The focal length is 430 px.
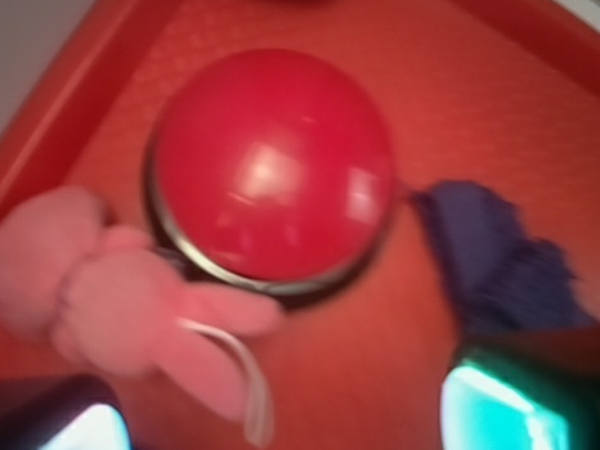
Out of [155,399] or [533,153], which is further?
[533,153]

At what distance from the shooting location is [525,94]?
183 millimetres

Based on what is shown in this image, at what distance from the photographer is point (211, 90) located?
0.122 m

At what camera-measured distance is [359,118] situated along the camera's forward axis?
0.127 meters

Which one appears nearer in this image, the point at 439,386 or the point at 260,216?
the point at 260,216

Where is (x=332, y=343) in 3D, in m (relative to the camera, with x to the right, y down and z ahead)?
(0.012, 0.042, 0.148)

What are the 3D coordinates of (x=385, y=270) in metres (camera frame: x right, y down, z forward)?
(0.032, 0.017, 0.156)

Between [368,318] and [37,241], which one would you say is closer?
[37,241]

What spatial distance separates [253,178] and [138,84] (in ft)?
0.233

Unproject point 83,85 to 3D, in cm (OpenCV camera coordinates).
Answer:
(-7.2, -4.6, 13.8)

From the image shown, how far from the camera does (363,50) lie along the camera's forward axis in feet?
0.567

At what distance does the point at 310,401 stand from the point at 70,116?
0.413ft

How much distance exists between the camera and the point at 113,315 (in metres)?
0.107

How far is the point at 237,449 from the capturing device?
13.7 centimetres

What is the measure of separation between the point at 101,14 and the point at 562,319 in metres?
0.188

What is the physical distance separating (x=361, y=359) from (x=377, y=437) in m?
0.028

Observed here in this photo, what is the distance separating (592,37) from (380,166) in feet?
0.437

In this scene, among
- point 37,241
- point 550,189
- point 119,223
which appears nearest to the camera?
point 37,241

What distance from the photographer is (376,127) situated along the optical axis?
0.422ft

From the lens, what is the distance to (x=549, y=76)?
0.614ft

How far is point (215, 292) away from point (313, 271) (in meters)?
0.028

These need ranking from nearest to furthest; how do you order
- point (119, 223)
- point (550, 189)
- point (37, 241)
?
point (37, 241) < point (119, 223) < point (550, 189)

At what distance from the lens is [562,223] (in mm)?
174
